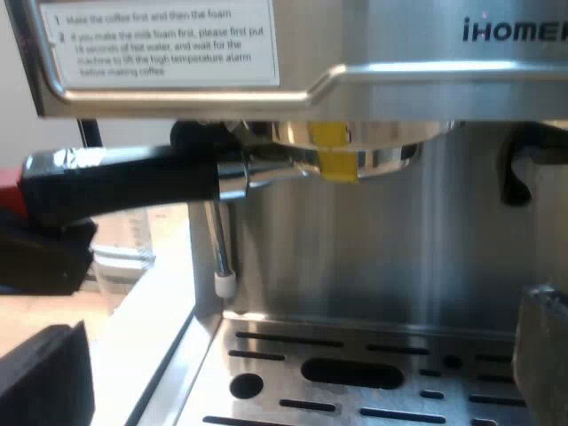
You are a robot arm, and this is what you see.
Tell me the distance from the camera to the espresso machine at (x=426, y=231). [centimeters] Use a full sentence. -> The distance from the camera to the espresso machine at (x=426, y=231) is 29.9 centimeters.
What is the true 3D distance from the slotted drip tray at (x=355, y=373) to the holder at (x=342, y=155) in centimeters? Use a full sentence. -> From the slotted drip tray at (x=355, y=373) to the holder at (x=342, y=155) it is 14.9 centimeters.
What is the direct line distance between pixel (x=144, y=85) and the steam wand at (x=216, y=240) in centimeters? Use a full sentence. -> Measured point to point, pixel (x=144, y=85) and the steam wand at (x=216, y=240) are 15.7 centimeters apart.
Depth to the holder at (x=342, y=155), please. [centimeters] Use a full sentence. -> From where the picture was taken, the holder at (x=342, y=155) is about 20.1 centimeters away.
